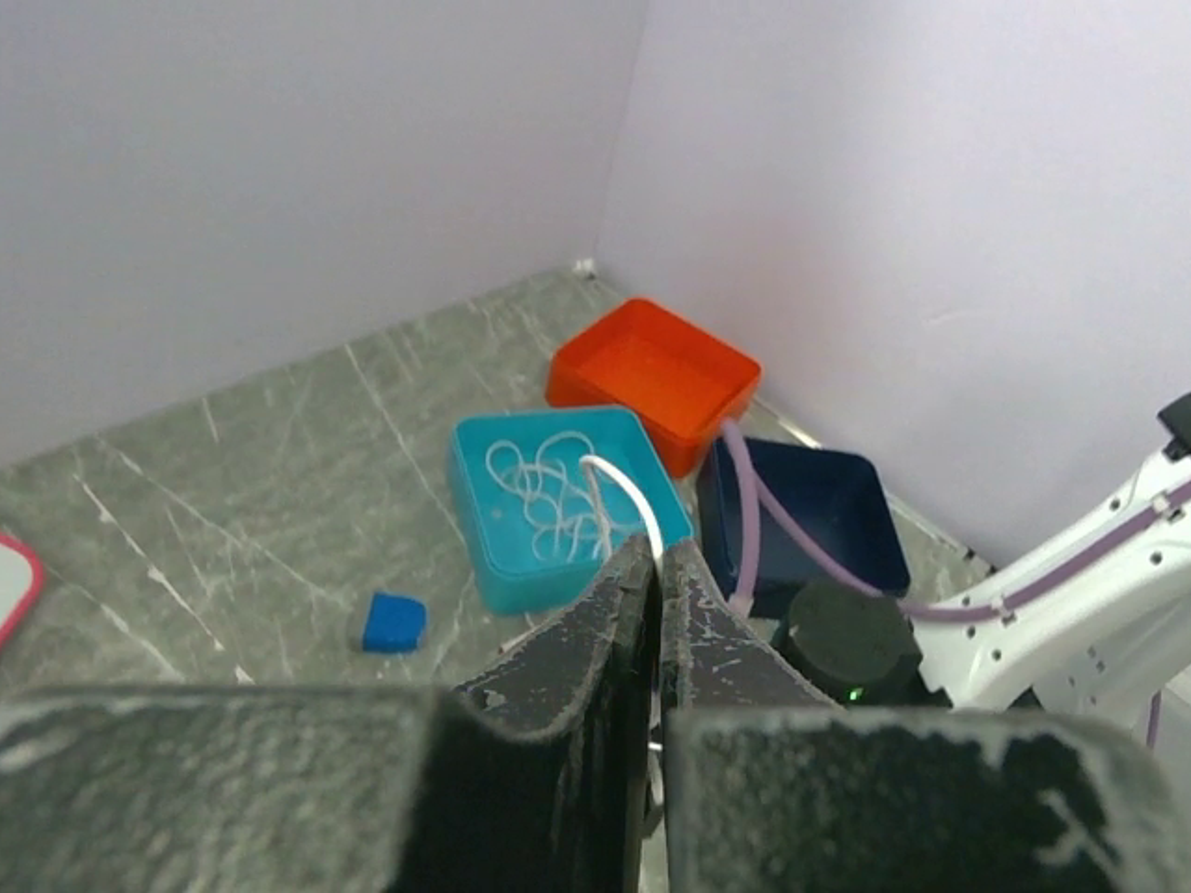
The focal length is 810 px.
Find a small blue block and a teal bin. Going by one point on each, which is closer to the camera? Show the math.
Small blue block: pixel (393, 624), depth ≈ 61.8 cm
Teal bin: pixel (520, 488), depth ≈ 77.2 cm
Compare the depths: 61.8 < 77.2
Closer: small blue block
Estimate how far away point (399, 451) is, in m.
0.769
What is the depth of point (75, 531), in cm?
62.1
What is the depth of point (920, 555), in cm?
87.9
